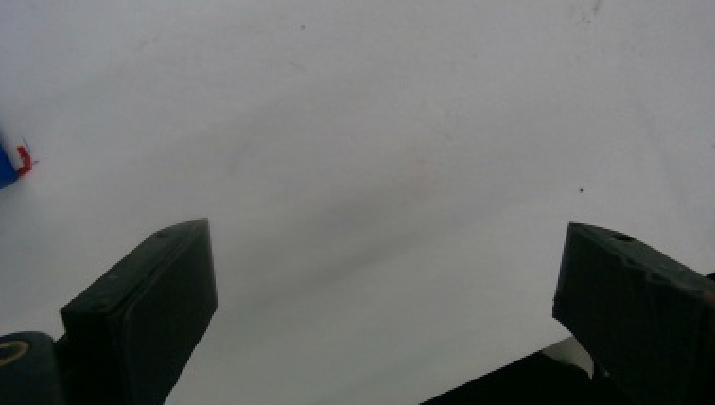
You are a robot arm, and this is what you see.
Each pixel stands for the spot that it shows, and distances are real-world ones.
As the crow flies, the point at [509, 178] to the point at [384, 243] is 5 cm.
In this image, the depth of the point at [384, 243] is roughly 16 cm.
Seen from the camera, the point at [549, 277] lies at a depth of 17 cm.
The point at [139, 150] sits 15 cm from the camera.
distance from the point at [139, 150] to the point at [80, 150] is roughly 2 cm
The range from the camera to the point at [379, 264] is 16 cm.
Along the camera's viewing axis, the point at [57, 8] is 14 cm out.
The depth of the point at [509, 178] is 16 cm.
